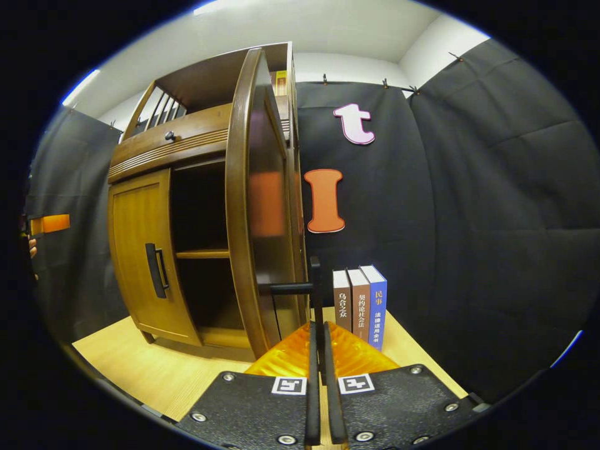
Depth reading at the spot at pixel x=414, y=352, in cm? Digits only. 38
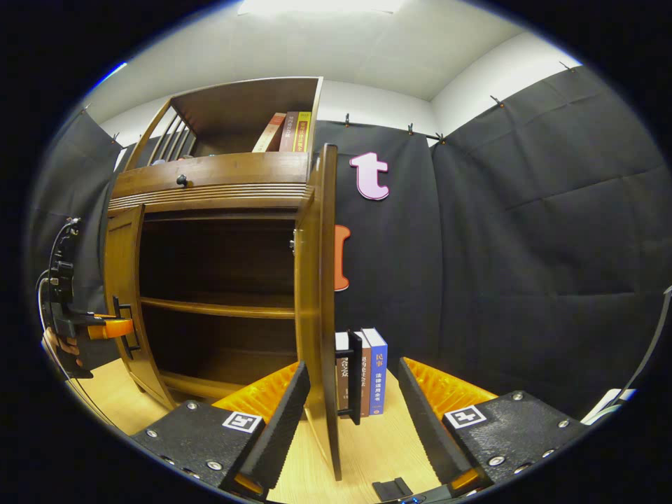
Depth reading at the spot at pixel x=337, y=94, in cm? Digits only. 176
